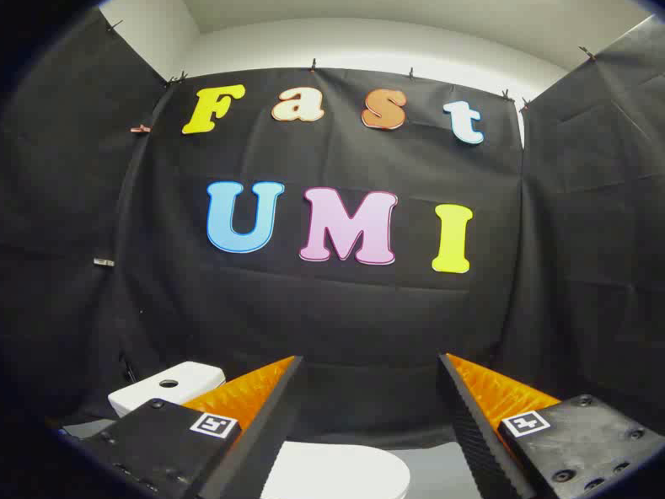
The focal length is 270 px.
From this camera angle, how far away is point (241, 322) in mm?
1011

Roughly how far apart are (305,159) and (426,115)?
595 mm

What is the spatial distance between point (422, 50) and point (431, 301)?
156.8cm

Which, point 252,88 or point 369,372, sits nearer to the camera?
point 369,372

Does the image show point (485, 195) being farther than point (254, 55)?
No

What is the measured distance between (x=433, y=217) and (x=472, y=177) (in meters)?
0.275

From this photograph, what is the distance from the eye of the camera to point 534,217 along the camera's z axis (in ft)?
2.762

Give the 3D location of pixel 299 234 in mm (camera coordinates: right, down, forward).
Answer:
(-125, -63, 1024)

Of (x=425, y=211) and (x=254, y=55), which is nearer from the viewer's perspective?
(x=425, y=211)

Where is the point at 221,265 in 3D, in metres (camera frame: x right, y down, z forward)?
(-0.449, 0.078, 1.024)

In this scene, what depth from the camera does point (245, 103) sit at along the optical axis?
1091 mm

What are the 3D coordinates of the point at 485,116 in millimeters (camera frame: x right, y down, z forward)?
(705, -731, 990)

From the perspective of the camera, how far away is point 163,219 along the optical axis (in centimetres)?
103.7

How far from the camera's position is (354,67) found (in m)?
1.097

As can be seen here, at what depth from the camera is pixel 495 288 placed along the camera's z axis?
3.070 feet

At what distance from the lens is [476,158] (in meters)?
0.990

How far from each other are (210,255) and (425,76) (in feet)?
4.658

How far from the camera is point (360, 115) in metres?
1.065

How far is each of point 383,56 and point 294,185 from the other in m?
1.004

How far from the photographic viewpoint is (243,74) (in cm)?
110.6

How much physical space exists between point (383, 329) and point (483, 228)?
602mm
